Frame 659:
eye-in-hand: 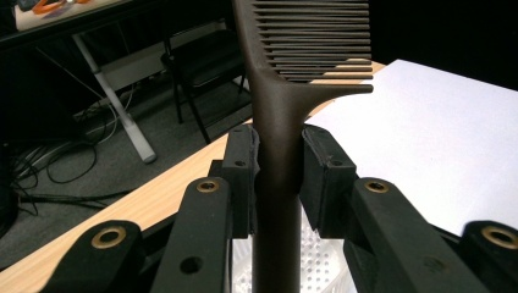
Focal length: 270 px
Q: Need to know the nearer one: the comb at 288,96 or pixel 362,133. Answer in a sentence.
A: Comparing how far the comb at 288,96 and pixel 362,133 are from the camera, the nearer is the comb at 288,96.
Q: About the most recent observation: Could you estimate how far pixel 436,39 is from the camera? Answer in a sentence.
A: The distance between the camera and pixel 436,39 comes out to 76.3 centimetres.
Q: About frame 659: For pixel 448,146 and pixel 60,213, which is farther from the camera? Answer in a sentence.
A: Between pixel 60,213 and pixel 448,146, the one that lies farther from the camera is pixel 60,213.
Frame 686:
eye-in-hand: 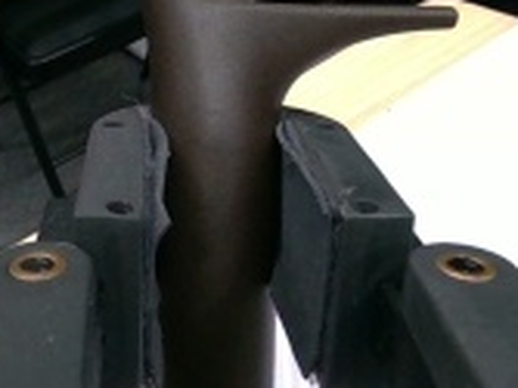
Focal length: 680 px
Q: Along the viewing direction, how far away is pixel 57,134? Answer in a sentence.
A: By my estimate, pixel 57,134 is 150.7 centimetres from the camera.
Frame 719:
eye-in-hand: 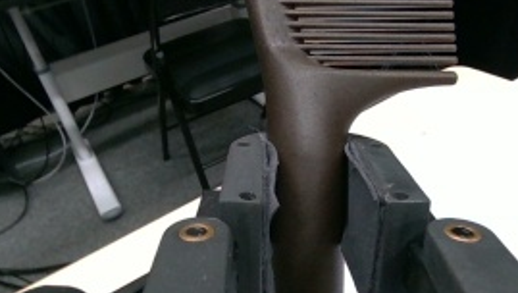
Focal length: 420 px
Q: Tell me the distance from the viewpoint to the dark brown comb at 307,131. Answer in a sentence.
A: The range from the camera to the dark brown comb at 307,131 is 9.9 centimetres.
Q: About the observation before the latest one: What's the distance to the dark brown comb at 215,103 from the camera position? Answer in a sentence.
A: The dark brown comb at 215,103 sits 9.9 centimetres from the camera.
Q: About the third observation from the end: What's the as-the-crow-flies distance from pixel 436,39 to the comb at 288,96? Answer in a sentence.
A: The comb at 288,96 lies at a distance from pixel 436,39 of about 88.3 centimetres.
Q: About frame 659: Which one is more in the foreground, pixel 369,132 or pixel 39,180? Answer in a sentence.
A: Out of pixel 369,132 and pixel 39,180, closest to the camera is pixel 369,132.
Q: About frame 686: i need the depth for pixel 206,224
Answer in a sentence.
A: Pixel 206,224 has a depth from the camera of 10.0 centimetres.
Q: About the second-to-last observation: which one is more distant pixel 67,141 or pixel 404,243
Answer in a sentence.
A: When pixel 67,141 and pixel 404,243 are compared by camera distance, the farther is pixel 67,141.
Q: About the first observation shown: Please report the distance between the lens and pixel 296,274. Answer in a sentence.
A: The estimated depth of pixel 296,274 from the camera is 10.6 centimetres.
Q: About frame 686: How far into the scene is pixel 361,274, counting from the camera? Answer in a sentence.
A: The camera sees pixel 361,274 at a depth of 8.3 centimetres.
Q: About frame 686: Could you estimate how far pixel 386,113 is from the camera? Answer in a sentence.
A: The distance between the lens and pixel 386,113 is 46.1 centimetres.
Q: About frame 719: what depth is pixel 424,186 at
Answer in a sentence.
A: Pixel 424,186 sits 35.4 centimetres from the camera.
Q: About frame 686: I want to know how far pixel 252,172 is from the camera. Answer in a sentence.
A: From where the picture was taken, pixel 252,172 is about 10.1 centimetres away.
